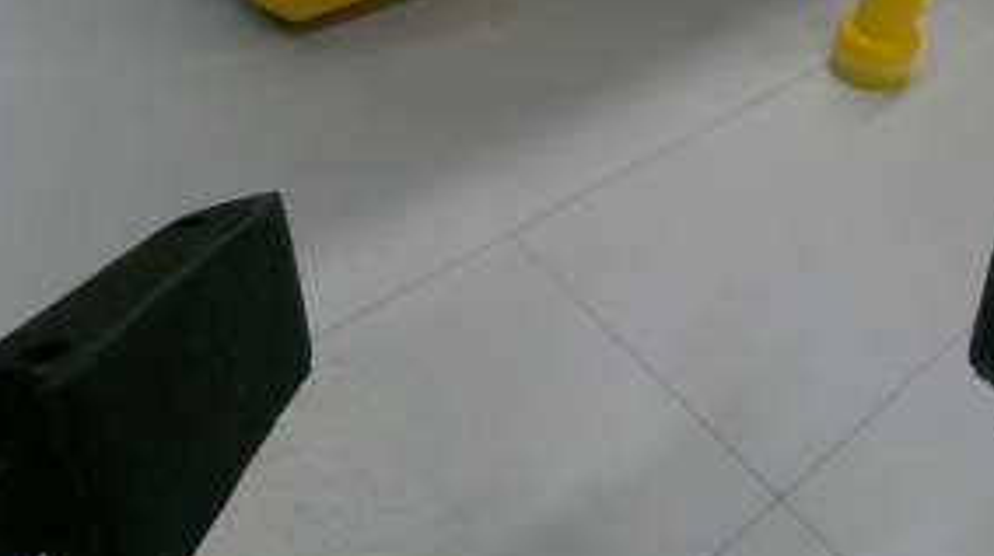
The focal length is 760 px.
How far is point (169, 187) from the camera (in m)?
0.199
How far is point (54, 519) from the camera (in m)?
0.063
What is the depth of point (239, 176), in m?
0.203
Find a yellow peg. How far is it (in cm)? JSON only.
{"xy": [873, 50], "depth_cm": 23.6}
